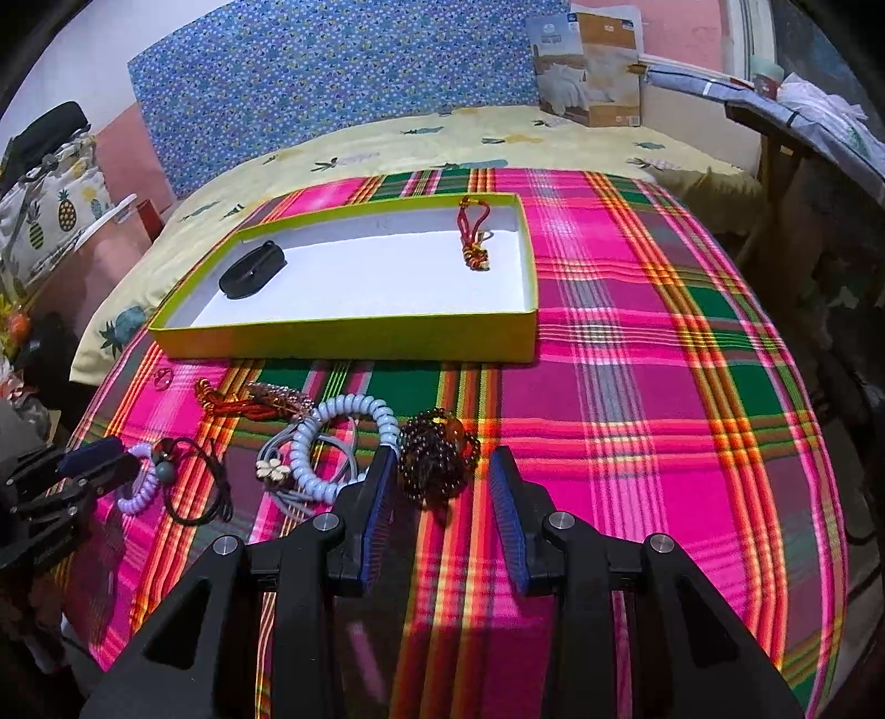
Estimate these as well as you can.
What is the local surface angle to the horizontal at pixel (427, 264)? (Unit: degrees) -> About 1 deg
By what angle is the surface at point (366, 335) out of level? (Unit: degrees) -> About 89 deg
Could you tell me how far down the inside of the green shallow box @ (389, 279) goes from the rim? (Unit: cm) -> About 3 centimeters
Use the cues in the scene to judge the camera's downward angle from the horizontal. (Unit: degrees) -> About 48 deg
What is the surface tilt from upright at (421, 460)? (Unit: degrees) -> About 69 deg
